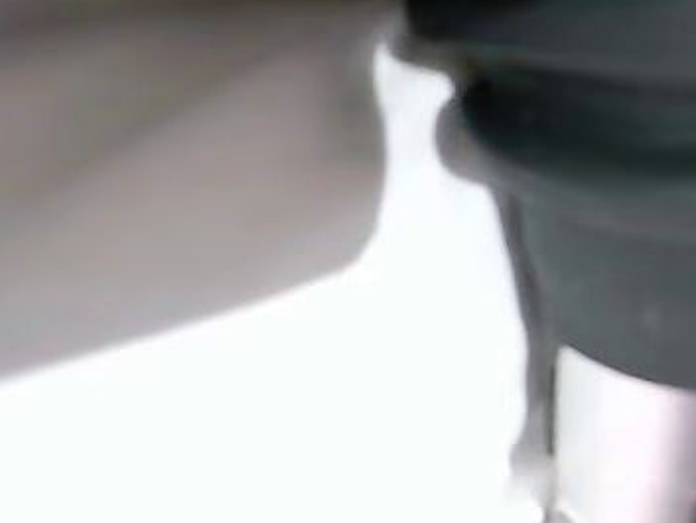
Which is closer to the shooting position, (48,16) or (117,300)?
(48,16)

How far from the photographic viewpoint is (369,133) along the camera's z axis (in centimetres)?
9.1

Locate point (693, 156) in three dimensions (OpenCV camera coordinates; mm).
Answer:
(38, -12, 77)

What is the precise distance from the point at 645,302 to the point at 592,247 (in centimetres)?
1.0

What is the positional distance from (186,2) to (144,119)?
1.5 cm

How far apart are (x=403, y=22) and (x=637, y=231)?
41mm

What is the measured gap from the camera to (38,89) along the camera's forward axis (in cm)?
7.2

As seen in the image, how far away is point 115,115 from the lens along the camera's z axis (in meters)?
0.077

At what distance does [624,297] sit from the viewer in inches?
3.55

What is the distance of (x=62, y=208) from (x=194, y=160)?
0.019 m

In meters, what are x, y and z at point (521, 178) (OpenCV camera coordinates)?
(0.023, -0.011, 0.087)

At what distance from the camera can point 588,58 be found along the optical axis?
0.073 m

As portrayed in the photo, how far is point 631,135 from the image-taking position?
0.258ft

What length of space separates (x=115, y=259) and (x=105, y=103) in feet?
0.068

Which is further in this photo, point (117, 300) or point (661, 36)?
point (117, 300)

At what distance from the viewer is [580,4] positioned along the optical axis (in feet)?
0.231

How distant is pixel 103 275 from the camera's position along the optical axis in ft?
0.281

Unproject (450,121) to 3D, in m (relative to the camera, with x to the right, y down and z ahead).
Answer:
(0.015, -0.020, 0.095)

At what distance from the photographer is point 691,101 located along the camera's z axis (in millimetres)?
75
